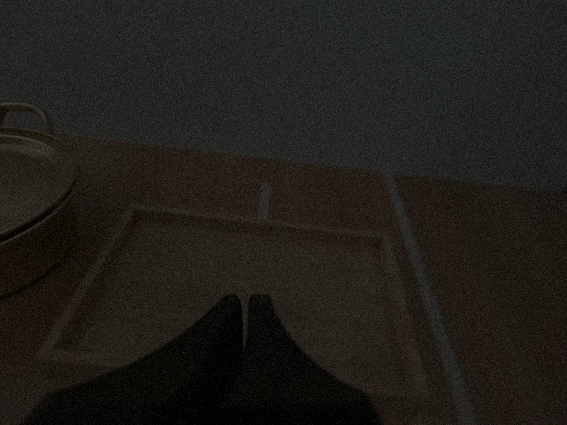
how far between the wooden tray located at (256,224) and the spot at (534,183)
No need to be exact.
around 407 millimeters
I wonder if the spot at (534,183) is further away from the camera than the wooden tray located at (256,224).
yes
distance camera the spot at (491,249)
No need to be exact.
around 379 millimeters
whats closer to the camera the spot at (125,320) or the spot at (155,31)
the spot at (125,320)
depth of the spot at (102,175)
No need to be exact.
around 402 millimeters
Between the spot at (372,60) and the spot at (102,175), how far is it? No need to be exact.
around 337 millimeters
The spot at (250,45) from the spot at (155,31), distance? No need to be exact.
around 103 millimeters
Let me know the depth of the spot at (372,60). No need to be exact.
around 379 millimeters
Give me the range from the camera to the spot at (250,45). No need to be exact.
around 374 millimeters
